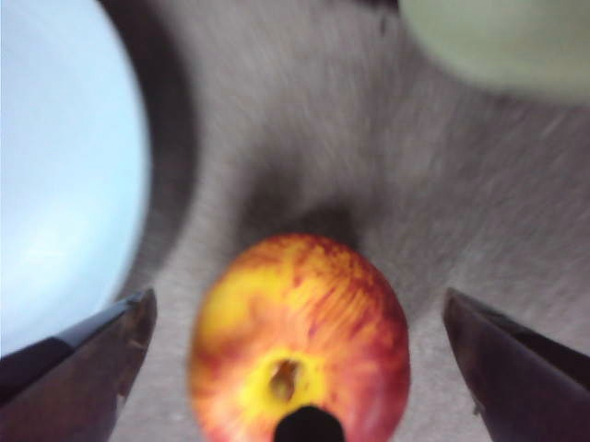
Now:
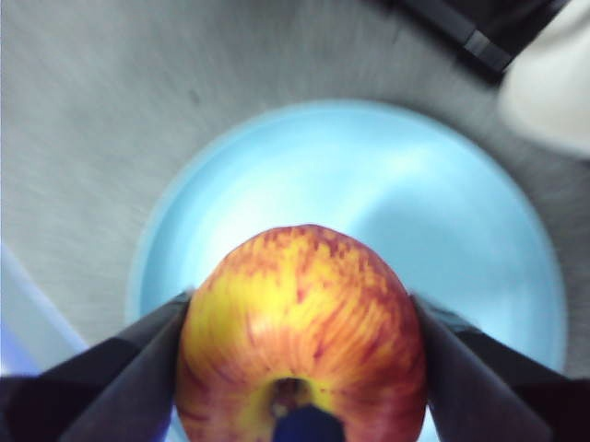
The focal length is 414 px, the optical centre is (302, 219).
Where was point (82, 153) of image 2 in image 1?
out of view
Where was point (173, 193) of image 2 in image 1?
out of view
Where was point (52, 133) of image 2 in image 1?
out of view
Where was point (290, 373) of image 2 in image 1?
moved
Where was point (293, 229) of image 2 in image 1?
moved
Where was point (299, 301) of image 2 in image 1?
moved
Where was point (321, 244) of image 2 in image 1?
moved
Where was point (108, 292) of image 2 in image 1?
out of view
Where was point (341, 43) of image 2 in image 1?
out of view
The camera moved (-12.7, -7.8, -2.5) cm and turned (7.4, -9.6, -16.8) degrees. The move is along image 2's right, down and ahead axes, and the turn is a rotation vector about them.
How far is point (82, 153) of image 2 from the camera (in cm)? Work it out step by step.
In image 1: out of view, so can't triangulate
Estimated depth ≈ 25.8 cm
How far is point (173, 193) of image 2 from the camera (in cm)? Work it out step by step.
In image 1: out of view, so can't triangulate
Estimated depth ≈ 21.5 cm
